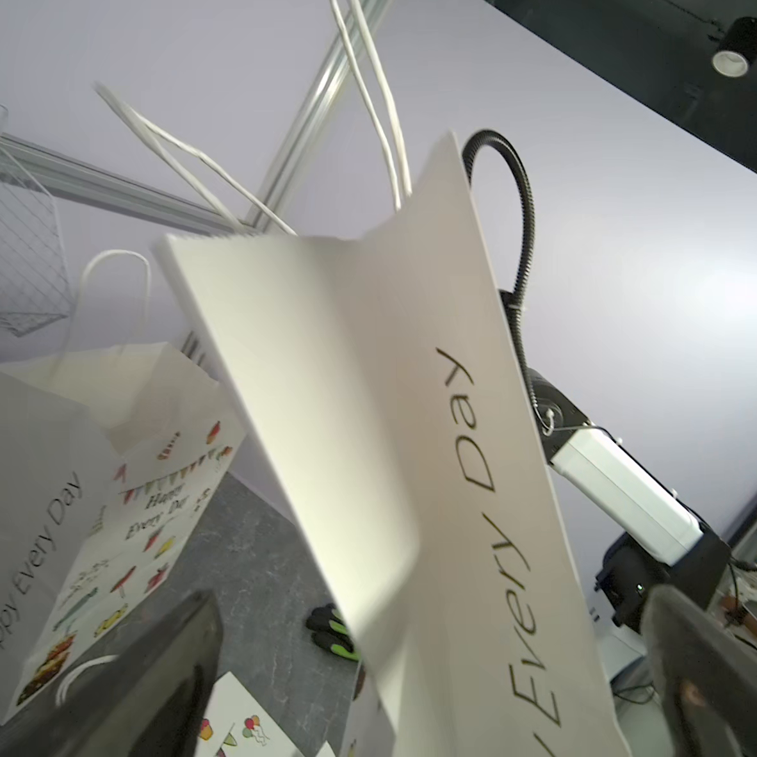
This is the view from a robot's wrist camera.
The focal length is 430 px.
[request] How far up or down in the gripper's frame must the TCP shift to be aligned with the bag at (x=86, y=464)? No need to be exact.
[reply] 14 centimeters down
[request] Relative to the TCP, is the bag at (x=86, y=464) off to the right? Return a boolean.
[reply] false
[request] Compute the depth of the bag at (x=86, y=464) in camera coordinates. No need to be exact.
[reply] 35 centimeters
